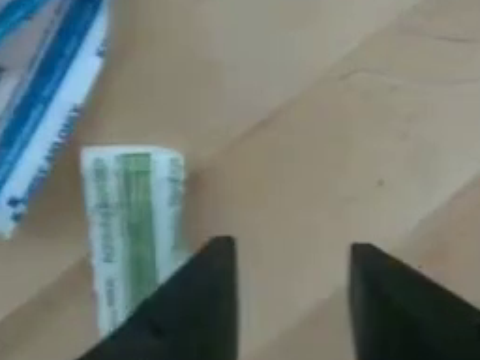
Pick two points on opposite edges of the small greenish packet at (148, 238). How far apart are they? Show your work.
Real size: about 2.1 cm
Endpoints: (89, 242), (182, 236)
Size in pixels = sqrt((182 - 89)^2 + (242 - 236)^2) = 93 px
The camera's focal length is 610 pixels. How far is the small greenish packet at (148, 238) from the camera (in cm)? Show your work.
Distance from the camera = focal length * real size / size in pixels = 610 * 2.1 / 93 = 13.8 cm
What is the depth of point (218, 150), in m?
0.139
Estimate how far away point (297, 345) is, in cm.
15.4
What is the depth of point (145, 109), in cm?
13.4
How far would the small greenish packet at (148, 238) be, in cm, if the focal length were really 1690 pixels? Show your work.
Distance from the camera = focal length * real size / size in pixels = 1690 * 2.1 / 93 = 38.2 cm
